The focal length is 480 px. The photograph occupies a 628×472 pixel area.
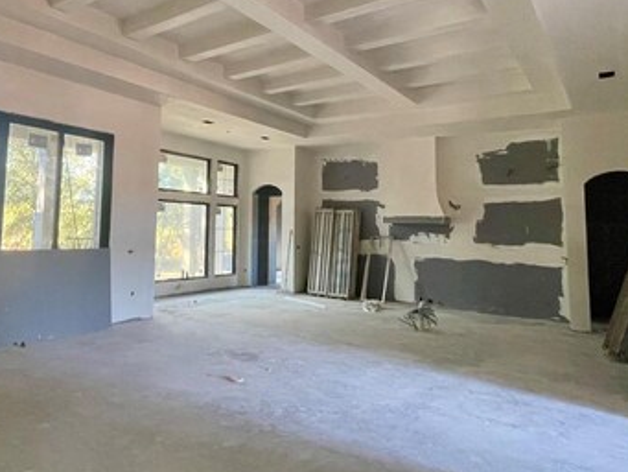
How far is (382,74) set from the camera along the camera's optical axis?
635 cm

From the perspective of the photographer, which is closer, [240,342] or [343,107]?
[240,342]

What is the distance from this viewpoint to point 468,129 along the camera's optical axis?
842 centimetres

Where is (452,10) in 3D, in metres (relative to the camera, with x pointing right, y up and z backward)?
(1.26, 2.16, -4.75)

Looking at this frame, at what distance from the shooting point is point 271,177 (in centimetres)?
1017

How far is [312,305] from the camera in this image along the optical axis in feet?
27.5

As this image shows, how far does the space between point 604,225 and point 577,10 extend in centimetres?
648

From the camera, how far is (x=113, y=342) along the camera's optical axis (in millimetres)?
4916

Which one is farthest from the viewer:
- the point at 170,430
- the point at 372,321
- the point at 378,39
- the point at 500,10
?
the point at 372,321

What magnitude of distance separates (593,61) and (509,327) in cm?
374

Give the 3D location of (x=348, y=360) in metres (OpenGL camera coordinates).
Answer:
(0.27, -1.16, -4.98)

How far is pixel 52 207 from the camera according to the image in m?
4.99

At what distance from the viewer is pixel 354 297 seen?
31.1ft

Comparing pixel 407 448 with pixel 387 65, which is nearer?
pixel 407 448

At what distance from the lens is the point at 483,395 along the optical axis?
4232 mm

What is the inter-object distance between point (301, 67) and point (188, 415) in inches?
179

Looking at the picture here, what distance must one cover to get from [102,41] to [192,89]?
1.68 meters

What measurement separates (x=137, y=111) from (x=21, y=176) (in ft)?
5.95

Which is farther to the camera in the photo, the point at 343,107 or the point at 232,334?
the point at 343,107

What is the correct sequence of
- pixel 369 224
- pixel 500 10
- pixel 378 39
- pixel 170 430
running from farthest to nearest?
1. pixel 369 224
2. pixel 378 39
3. pixel 500 10
4. pixel 170 430

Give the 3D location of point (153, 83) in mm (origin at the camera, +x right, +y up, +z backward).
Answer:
(-1986, 1883, -5530)

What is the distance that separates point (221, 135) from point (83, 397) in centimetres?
621

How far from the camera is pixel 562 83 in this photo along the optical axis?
5896 mm
